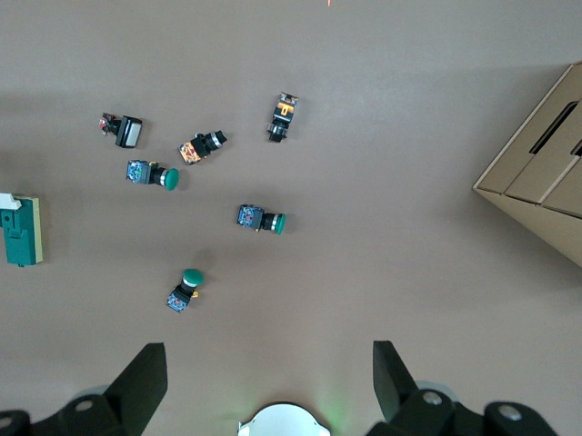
Operator: How far does the spot at 53,322 lie from the point of view of this shot in meters? Just the number.
Robot: 0.686
Operator: What depth does the camera see the spot at 115,40 at in meters? Just the number.
Robot: 0.566
Operator: If I'm looking through this camera, how far away is the spot at 78,245 in meters? Just the number.
Robot: 0.648
Operator: The spot at 185,389 or the spot at 270,55: which one is farther away from the camera?
Robot: spot at 185,389
Operator: Compute the depth of the spot at 427,360 in camera coordinates. Give it in meters. Just the number.
Robot: 0.686
Operator: Depth reading at the spot at 91,341 in meters? Just the number.
Robot: 0.693
Operator: Kindly provide the distance between the spot at 78,245 and the spot at 185,389. Give it in meters. Just the number.
Robot: 0.353
Operator: I'd like to know the distance between the spot at 427,360 and the spot at 91,341. Give it in meters. Just the number.
Robot: 0.666
